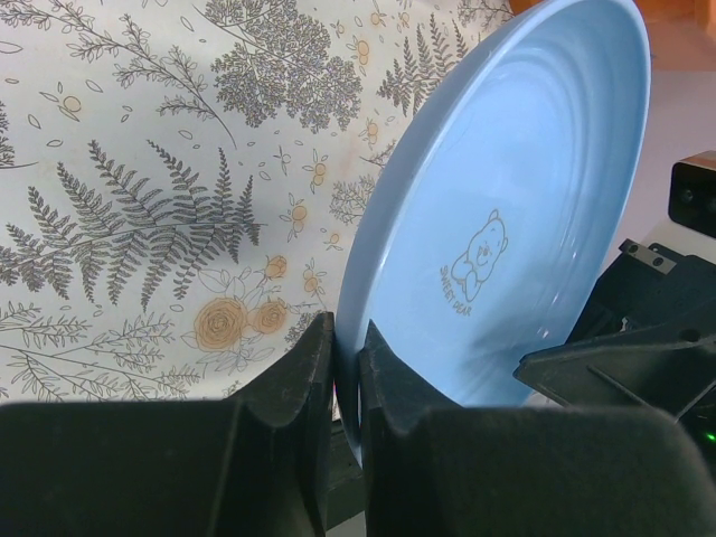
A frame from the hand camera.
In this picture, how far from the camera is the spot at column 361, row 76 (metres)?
0.332m
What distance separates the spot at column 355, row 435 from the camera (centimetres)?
12.5cm
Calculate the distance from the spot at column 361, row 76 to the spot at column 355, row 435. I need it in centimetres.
28.5cm
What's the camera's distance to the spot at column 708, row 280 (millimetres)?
231mm
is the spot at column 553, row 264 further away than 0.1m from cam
yes
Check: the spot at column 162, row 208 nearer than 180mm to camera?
no
